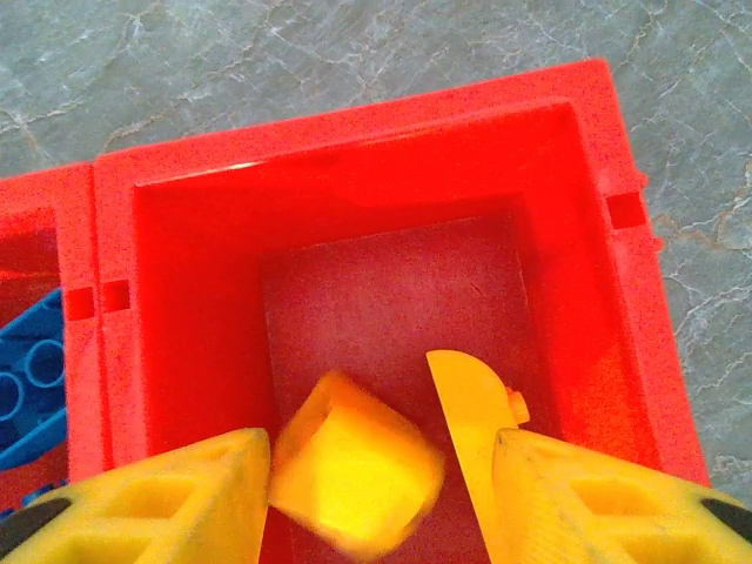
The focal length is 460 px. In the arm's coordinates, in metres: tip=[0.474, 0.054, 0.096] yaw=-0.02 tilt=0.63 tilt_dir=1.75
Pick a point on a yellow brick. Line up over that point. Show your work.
Yellow brick: at (353, 464)
Spot straight below the gripper: (398, 428)
Gap right in the picture: about -0.011 m
Gap up in the picture: about -0.008 m
Picture right, in the arm's axes = (cos(yaw), sin(yaw)) = (cos(-0.02), sin(-0.02)) = (1.000, -0.020)
Picture up, in the arm's axes = (-sin(yaw), cos(yaw)) = (0.020, 1.000)
Move = gap right * picture right + gap up * picture up = -0.011 * (1.000, -0.020) + (-0.008) * (0.020, 1.000) = (-0.011, -0.008) m
Goal = tip + move = (0.474, 0.054) + (-0.011, -0.008) = (0.463, 0.046) m
Distance to move = sqrt((-0.011)^2 + (-0.008)^2) = 0.014 m
Lined up before moving (within 0.02 m)? 0.014 < 0.02, so yes
